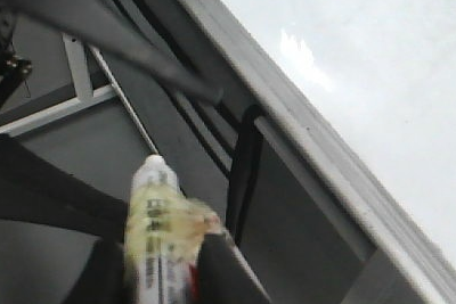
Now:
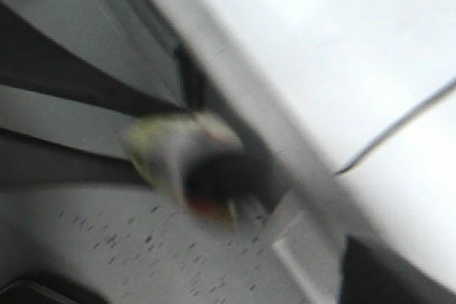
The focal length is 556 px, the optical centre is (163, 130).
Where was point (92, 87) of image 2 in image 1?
moved
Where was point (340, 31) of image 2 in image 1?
[426, 115]
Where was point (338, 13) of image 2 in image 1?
[424, 100]
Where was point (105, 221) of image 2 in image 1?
out of view
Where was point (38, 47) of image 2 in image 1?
moved
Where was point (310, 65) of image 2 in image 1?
[398, 143]
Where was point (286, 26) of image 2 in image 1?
[377, 111]
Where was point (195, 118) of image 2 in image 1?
moved
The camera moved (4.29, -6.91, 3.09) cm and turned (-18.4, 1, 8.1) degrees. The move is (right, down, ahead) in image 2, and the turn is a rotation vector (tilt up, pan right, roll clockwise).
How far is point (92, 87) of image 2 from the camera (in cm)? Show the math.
Match in image 1: it moved, so can't triangulate
Estimated depth ≈ 16.1 cm
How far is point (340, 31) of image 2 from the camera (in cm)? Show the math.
Match in image 1: (426, 115)
Lens distortion: small
With the camera's turn undone = (426, 115) rotated by (18.4, -1, -8.1) degrees = (415, -110)
Shift in y = -110 - 31 = -141 px
Pixels from centre = -110 - 130 = -240 px
Depth = (focal length × move down - pixels from centre × move ahead) / shift = (556 × (-6.91) - (-240) × 3.09) / (-141) = (-3841.96 - (-741.6)) / (-141) = -3100.36 / (-141) = 22.0 cm
